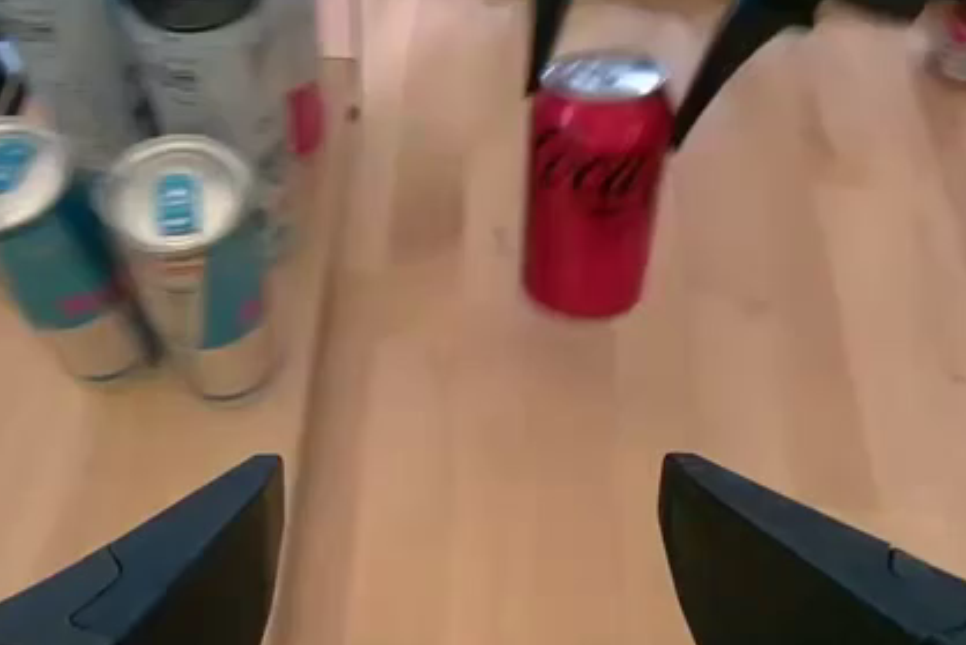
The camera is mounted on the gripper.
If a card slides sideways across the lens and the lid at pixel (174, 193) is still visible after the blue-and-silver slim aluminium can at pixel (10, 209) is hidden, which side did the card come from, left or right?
left

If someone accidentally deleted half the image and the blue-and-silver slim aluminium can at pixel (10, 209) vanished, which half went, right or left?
left

